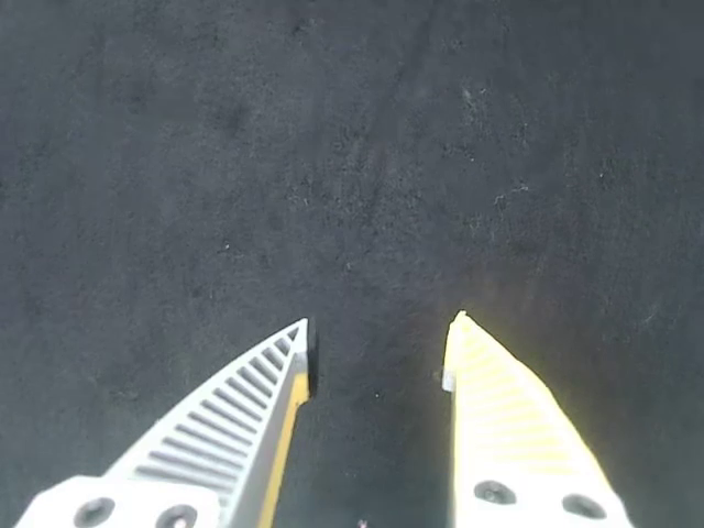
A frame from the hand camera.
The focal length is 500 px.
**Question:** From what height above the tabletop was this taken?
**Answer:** 7.1 inches

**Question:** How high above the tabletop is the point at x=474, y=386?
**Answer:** 3.0 inches

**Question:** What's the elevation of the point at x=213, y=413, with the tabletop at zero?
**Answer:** 3.1 inches

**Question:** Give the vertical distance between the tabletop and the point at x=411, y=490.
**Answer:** 0.0 inches

